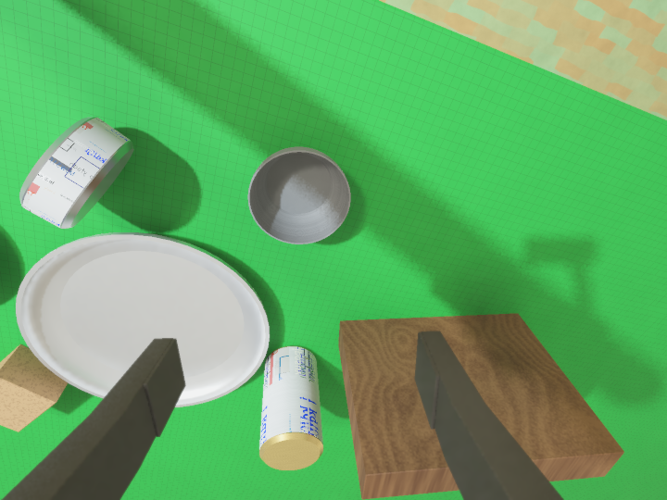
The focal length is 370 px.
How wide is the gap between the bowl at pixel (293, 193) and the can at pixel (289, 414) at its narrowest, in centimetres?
17.2
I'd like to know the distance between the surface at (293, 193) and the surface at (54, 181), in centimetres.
18.0
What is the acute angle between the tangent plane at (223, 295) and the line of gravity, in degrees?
90
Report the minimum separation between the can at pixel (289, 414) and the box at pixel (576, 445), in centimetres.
3.4
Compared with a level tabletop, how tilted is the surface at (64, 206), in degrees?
4
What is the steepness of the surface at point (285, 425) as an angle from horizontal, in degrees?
90
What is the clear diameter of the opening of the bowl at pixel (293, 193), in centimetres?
8.4
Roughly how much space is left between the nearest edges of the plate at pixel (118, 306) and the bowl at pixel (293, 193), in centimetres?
6.3
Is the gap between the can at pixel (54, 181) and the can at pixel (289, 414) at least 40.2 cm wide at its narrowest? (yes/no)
No
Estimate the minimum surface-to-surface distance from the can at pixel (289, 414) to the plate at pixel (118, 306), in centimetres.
1.1
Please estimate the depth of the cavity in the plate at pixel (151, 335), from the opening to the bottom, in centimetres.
2.0
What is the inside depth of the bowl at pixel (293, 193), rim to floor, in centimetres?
3.5
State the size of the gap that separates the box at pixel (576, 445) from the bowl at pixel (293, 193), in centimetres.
14.2
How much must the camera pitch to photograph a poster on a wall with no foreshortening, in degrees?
57
